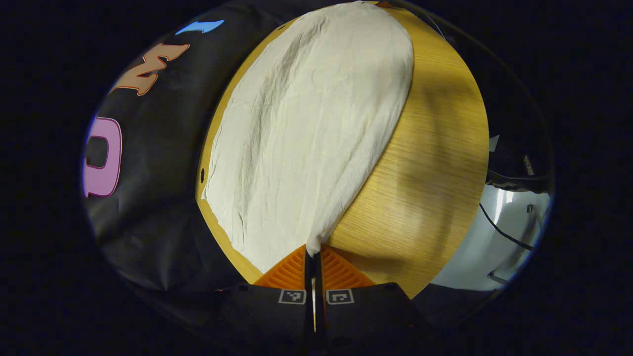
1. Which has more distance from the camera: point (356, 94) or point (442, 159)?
That would be point (356, 94).
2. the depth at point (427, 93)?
8.2 cm from the camera.
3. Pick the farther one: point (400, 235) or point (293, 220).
Point (293, 220) is more distant.
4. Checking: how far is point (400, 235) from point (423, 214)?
Around 2.4 cm, point to point.
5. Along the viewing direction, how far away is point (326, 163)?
About 13.3 cm from the camera.
